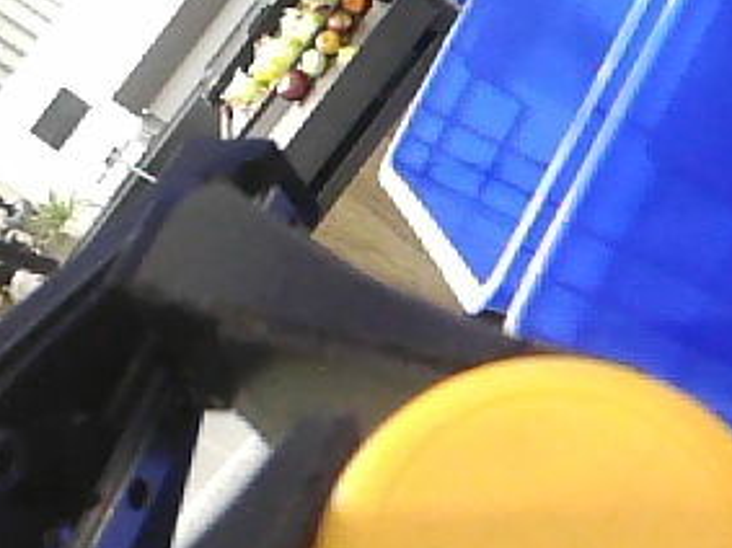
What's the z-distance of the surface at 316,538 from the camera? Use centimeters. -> 9.7
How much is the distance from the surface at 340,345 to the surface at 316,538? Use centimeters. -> 7.2
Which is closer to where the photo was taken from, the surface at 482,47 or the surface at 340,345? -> surface at 340,345
